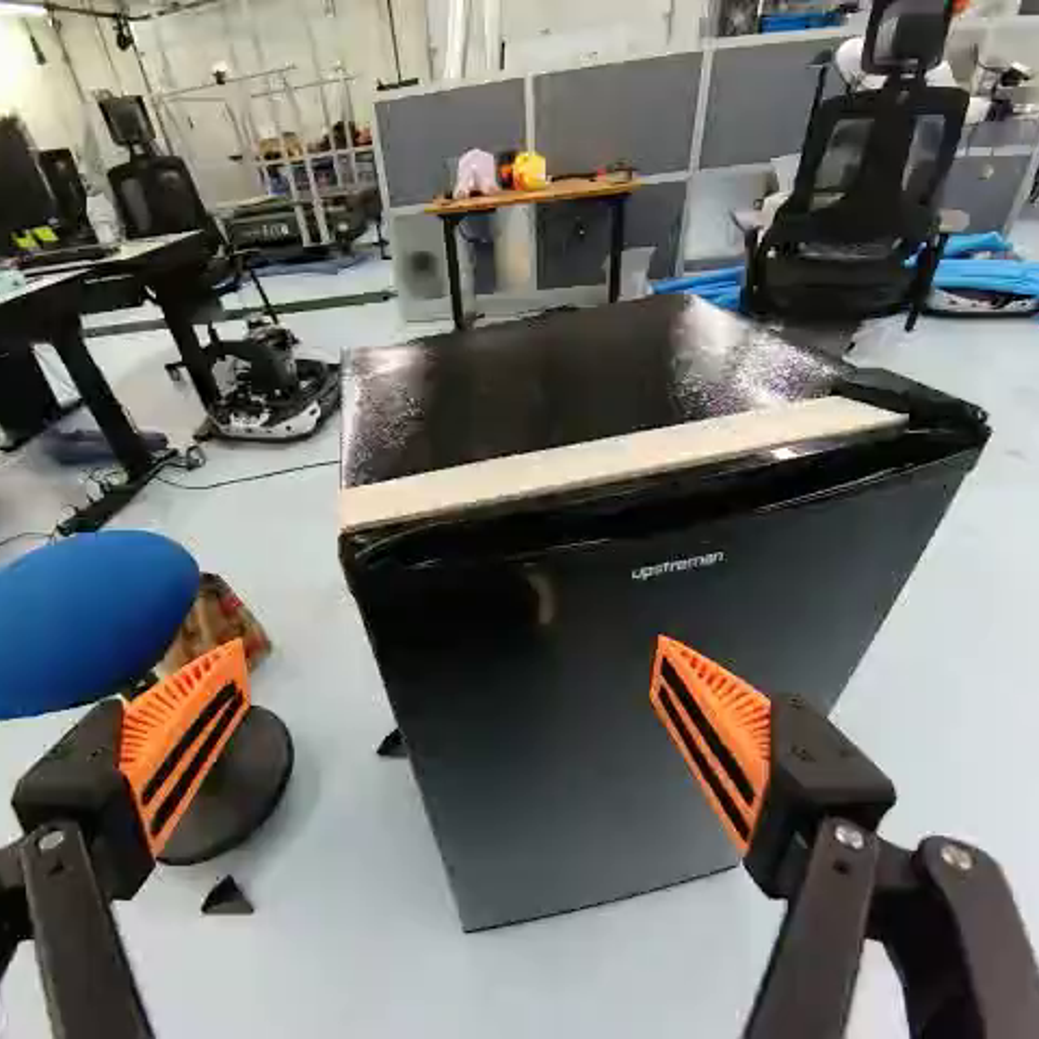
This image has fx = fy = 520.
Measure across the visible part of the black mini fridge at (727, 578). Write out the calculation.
Physical span ≈ 44.3 cm
Edge pixels: (374, 648), (926, 540)
Apparent span = √((926 − 374)² + (648 − 540)²) = 562 px
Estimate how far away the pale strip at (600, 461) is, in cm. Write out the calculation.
Physical span ≈ 41.2 cm
Edge pixels: (340, 510), (880, 409)
Apparent span = √((880 − 340)² + (510 − 409)²) = 549 px
Distance from the camera = focal length × physical span / apparent span = 520 × 41.2 / 549 = 39.0 cm
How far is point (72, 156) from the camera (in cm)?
550.2
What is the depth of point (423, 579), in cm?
34.7
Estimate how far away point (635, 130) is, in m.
2.55
